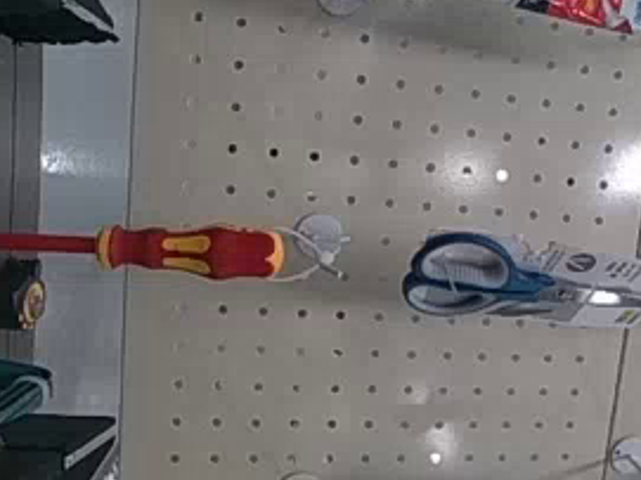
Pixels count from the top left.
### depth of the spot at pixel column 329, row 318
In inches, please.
15 inches, roughly.

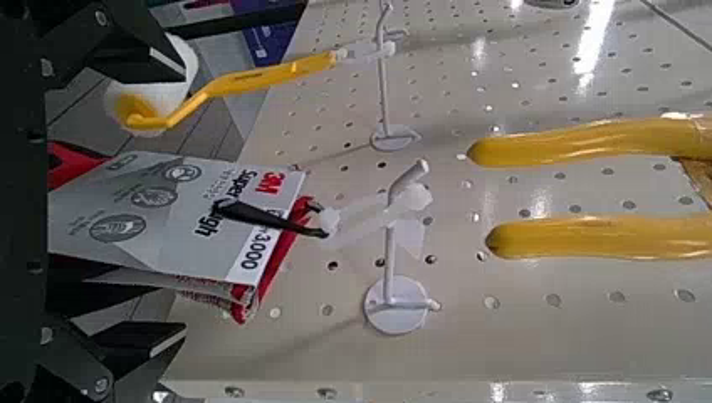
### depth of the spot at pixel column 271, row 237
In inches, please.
5 inches, roughly.

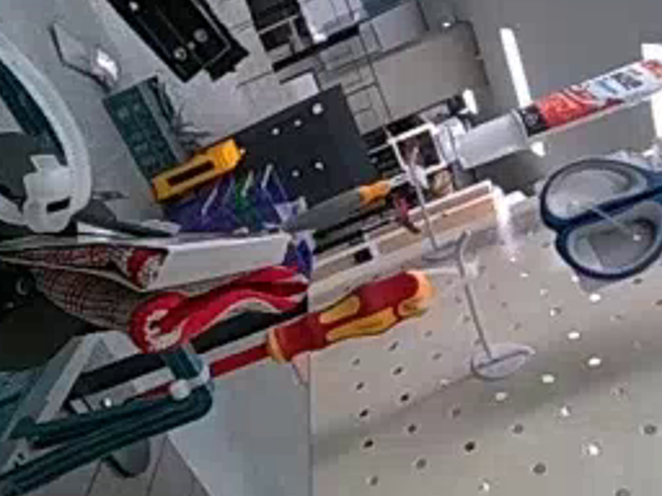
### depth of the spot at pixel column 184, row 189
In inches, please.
117 inches, roughly.

